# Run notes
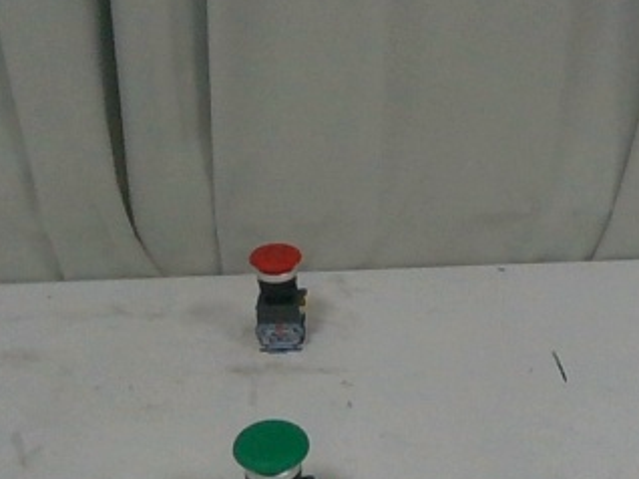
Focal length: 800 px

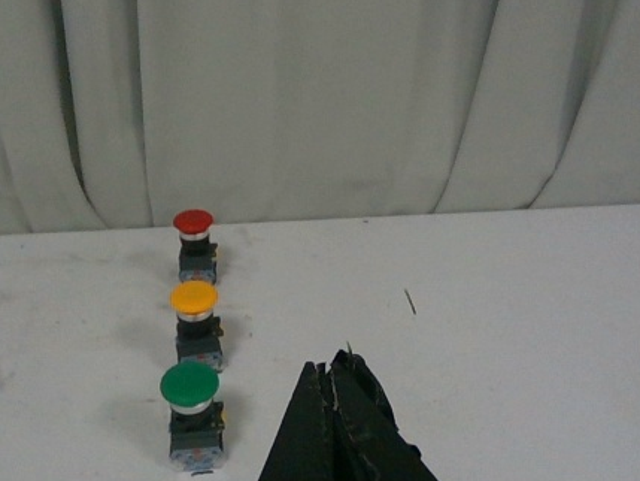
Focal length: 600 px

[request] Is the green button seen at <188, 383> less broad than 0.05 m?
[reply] yep
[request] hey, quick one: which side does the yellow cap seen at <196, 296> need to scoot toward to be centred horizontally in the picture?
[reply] right
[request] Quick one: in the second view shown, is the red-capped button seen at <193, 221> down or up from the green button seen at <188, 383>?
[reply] up
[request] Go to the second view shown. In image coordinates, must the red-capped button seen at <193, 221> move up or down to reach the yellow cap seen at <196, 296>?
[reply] down
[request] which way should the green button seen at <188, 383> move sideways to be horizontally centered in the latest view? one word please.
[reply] right
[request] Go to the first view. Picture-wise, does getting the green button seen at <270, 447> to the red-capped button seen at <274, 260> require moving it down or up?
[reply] up
